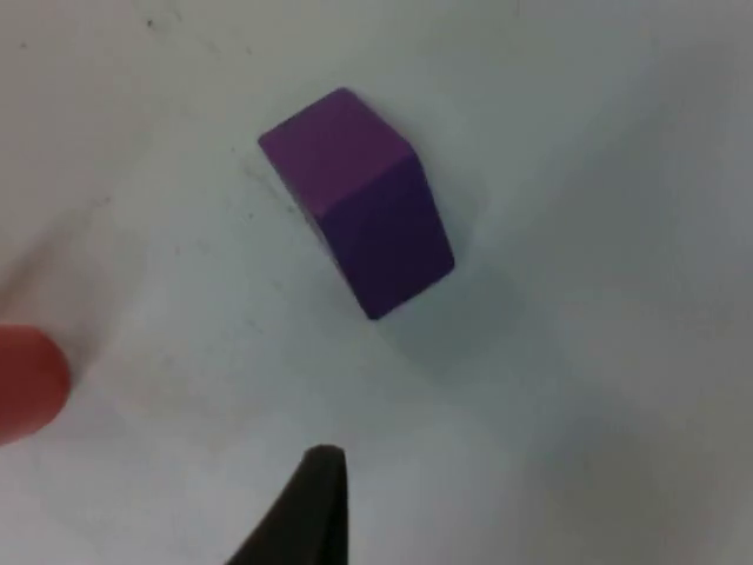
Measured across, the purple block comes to 3 cm.
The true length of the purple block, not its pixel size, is 6 cm.
